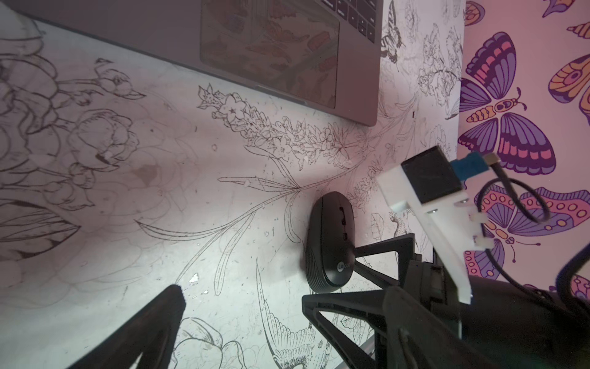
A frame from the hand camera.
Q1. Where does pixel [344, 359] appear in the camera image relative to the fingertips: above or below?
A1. below

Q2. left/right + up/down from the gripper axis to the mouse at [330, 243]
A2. 4.3 cm to the right and 5.2 cm down

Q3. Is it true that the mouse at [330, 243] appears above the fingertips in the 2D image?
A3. yes

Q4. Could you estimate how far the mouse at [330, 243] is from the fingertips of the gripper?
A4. 11.3 cm

